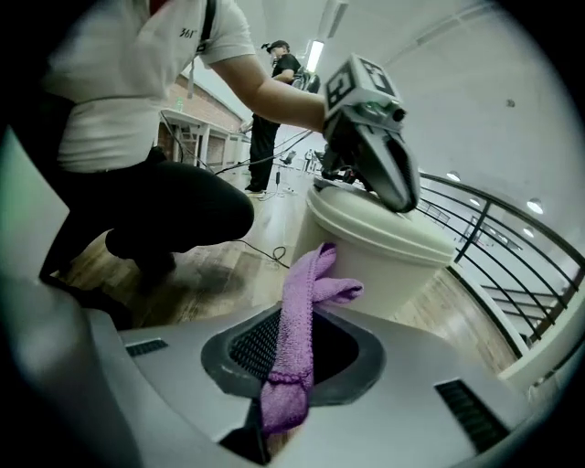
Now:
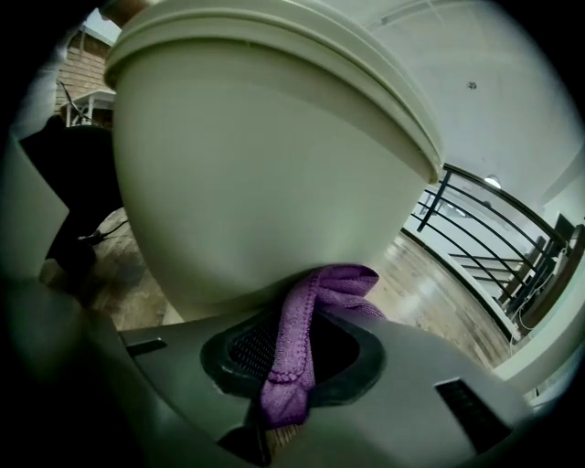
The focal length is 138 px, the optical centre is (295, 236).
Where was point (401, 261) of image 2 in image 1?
[433, 293]
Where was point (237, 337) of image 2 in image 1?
on the gripper
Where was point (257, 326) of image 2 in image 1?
on the gripper
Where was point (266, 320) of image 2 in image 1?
on the gripper
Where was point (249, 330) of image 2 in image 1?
on the gripper
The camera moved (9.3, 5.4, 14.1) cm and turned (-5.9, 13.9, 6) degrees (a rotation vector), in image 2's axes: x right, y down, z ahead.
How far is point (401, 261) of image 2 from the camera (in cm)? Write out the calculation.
Same point in image 1: (433, 293)
Lens distortion: too large to triangulate
Depth by eye ~ 76.5 cm
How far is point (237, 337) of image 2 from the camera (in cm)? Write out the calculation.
Same point in image 1: it moves with the camera, so can't triangulate
Depth by eye ~ 5.7 cm
